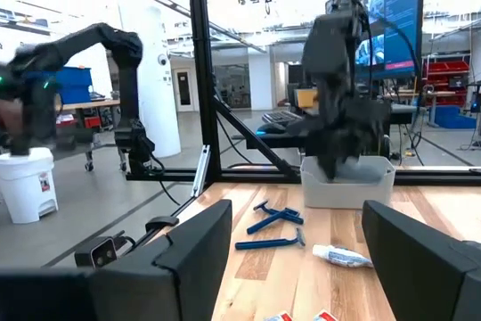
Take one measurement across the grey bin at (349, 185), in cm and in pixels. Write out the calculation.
Physical span: about 17.6 cm
Opposite edges: (302, 183), (393, 181)
Span in the image = sqrt((393 - 302)^2 + (183 - 181)^2) = 91 px
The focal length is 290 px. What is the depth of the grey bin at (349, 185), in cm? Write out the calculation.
Depth = focal length * physical span / span in the image = 290 * 17.6 / 91 = 56.1 cm
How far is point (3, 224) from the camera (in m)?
2.638
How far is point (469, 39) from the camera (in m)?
4.703
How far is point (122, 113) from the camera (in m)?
0.818
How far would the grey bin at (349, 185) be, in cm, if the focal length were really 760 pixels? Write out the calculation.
Depth = focal length * physical span / span in the image = 760 * 17.6 / 91 = 147.0 cm
